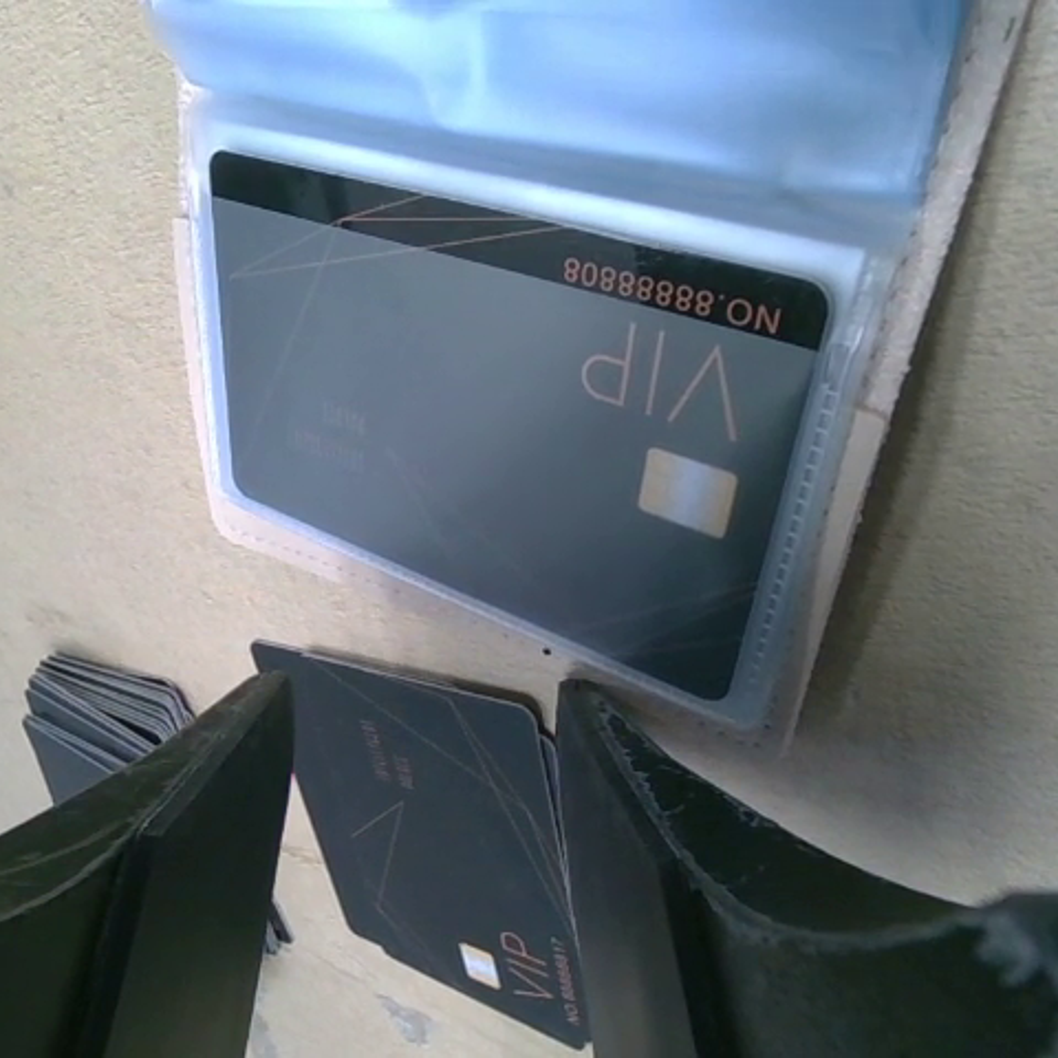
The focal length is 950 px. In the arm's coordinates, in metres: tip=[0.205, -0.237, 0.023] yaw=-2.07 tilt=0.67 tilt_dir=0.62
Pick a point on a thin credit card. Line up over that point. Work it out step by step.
Thin credit card: at (519, 384)
Spot straight below the gripper: (476, 644)
Gap right in the image ≈ 0.013 m
Gap up in the image ≈ 0.054 m
Image right, in the arm's axes = (cos(yaw), sin(yaw)) = (cos(-2.07), sin(-2.07)) = (-0.479, -0.878)
Image up, in the arm's axes = (-sin(yaw), cos(yaw)) = (0.878, -0.479)
Move = gap right × image right + gap up × image up = 0.013 × (-0.479, -0.878) + 0.054 × (0.878, -0.479) = (0.041, -0.037) m
Target = tip + move = (0.205, -0.237) + (0.041, -0.037) = (0.246, -0.274) m
Distance to move = √(0.041² + (-0.037)²) = 0.055 m
Lined up to begin with (within 0.02 m)? 0.055 ≥ 0.02, so no
